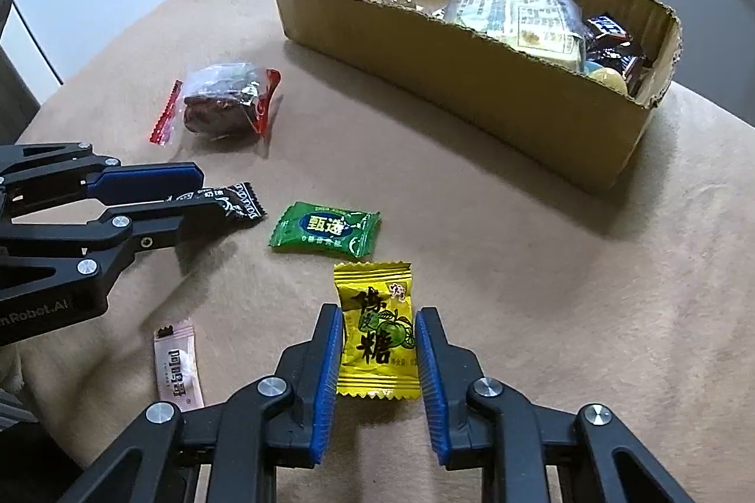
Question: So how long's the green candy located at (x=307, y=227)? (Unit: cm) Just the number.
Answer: 4.5

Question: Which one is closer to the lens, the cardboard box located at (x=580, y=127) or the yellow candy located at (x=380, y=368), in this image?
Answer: yellow candy

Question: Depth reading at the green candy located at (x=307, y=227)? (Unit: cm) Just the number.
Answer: 16.1

